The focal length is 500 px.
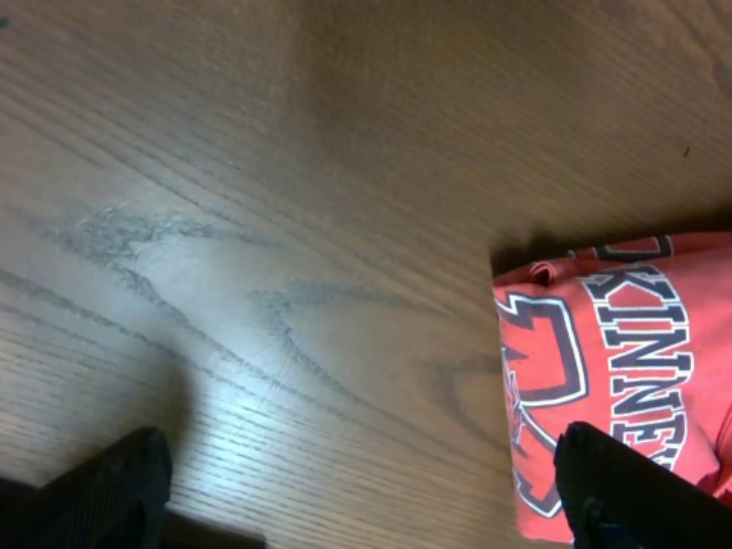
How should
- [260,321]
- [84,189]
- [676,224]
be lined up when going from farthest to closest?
[676,224], [260,321], [84,189]

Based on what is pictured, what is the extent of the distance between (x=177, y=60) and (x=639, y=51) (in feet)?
0.779

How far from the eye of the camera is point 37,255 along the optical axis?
9.61 inches

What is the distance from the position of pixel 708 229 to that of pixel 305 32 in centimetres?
26.5

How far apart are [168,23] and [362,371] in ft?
0.672

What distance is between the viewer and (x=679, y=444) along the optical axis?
0.263m

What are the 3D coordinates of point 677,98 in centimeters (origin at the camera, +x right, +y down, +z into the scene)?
(17.5, -9.9, 27.5)

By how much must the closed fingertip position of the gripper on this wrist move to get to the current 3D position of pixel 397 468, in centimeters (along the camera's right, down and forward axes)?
(2.1, 9.2, 22.5)

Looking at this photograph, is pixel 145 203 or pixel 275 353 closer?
pixel 145 203

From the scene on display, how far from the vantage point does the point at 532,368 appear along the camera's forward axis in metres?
0.248

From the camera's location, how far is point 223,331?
0.893 ft

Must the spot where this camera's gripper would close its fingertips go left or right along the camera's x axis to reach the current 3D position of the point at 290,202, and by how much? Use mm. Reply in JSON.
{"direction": "left", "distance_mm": 38}

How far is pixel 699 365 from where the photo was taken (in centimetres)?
25.0

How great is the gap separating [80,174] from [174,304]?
3.06 inches

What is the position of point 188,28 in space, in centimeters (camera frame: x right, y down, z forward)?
(-8.1, -11.3, 22.5)

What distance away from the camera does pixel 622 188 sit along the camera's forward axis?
0.286 m

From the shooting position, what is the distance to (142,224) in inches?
9.77

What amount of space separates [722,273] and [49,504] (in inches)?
11.36

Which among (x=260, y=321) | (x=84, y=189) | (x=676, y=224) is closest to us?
(x=84, y=189)

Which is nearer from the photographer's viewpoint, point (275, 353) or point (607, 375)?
point (607, 375)

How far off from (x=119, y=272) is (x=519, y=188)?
0.715 feet

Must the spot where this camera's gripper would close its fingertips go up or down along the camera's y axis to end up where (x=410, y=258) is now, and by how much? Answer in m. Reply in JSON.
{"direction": "up", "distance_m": 0.043}

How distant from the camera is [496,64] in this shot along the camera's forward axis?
25.3 cm

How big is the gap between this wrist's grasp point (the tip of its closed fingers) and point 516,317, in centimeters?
16.9

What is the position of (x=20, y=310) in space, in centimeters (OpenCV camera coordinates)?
(-17.7, 1.8, 25.1)

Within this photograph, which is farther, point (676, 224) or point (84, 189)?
point (676, 224)

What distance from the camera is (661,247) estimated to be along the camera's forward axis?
276 millimetres
